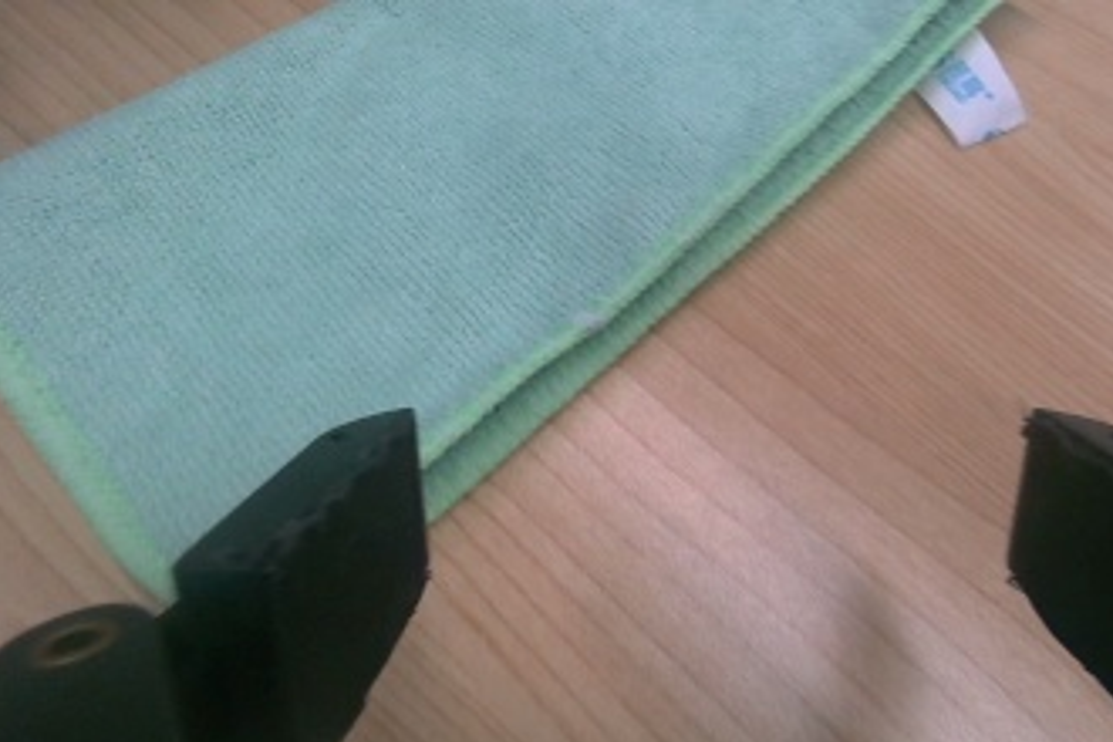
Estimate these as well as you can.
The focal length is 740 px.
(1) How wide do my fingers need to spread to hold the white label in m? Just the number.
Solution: 0.020
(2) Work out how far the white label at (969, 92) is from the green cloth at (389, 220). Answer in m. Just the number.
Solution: 0.144
